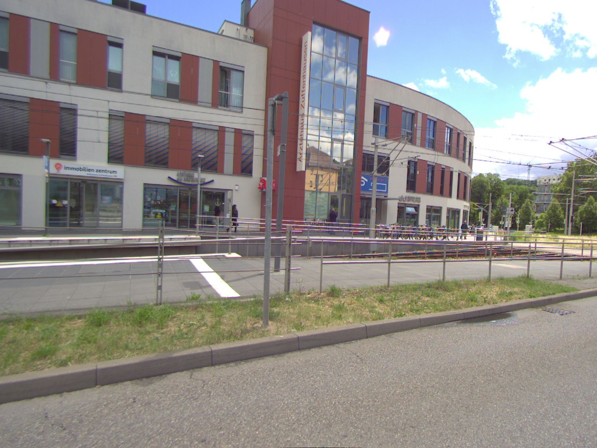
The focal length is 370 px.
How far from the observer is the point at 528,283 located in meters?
7.93

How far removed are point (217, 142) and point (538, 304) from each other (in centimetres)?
2120

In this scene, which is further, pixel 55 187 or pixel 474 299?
pixel 55 187

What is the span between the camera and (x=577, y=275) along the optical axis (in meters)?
9.33

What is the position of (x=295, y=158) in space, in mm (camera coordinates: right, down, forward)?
(-174, -4357, 25343)

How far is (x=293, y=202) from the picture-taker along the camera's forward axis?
25748mm

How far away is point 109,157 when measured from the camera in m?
22.1

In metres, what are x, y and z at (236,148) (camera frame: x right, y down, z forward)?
(-4.07, -4.84, 24.81)

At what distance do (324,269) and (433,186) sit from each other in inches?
1142

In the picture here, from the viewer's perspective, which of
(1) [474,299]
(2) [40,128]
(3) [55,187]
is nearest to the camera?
(1) [474,299]

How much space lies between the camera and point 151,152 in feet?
75.4

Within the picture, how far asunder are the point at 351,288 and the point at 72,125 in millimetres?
20954

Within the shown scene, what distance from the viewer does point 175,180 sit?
921 inches

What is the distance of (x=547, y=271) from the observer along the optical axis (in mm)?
9722

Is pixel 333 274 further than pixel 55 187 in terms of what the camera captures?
No

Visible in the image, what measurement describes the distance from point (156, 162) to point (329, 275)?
18.5 m

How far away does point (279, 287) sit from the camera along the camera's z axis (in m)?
6.24

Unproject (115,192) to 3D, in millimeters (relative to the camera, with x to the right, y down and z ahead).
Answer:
(-10683, -1791, 22316)

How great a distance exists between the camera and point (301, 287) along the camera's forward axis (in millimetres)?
6350

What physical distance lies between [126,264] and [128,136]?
1638cm

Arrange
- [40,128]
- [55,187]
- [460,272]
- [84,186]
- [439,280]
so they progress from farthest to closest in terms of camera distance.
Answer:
1. [55,187]
2. [84,186]
3. [40,128]
4. [460,272]
5. [439,280]

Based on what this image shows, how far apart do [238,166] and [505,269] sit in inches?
735

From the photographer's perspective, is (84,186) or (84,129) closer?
(84,129)
